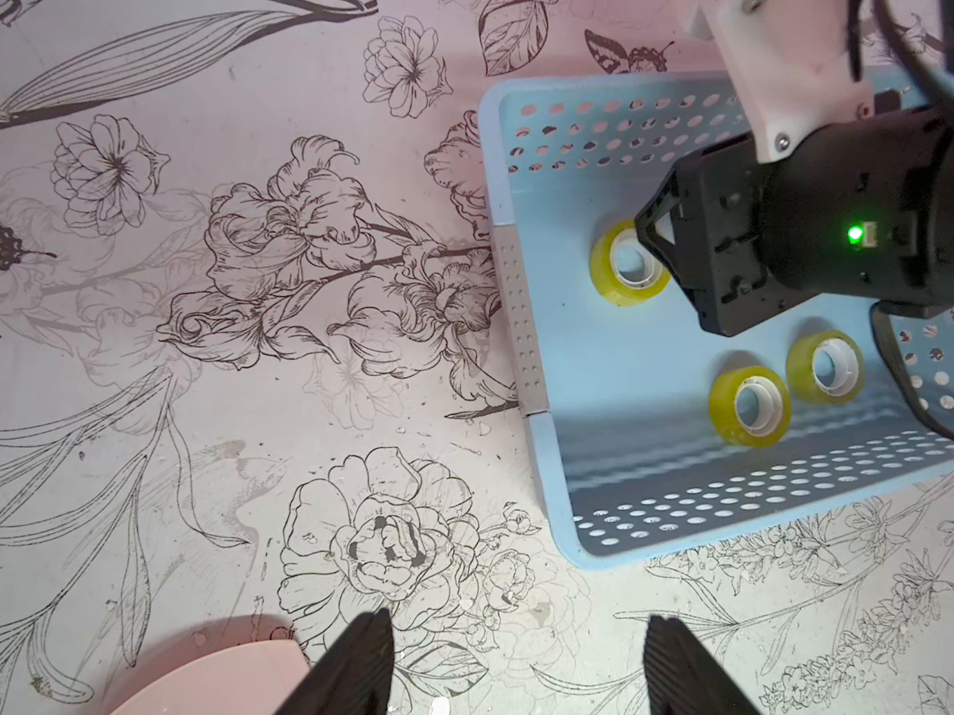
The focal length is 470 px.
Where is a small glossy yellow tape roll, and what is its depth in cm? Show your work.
Position in the image: (759, 381)
Endpoints: (708, 406), (790, 406)
Apparent span = 790 - 708 = 82 px
Real span ≈ 5.2 cm
Depth = focal length * real span / apparent span = 470 * 5.2 / 82 = 29.8 cm
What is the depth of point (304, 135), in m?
0.28
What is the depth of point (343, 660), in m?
0.08
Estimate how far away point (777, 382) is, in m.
0.30
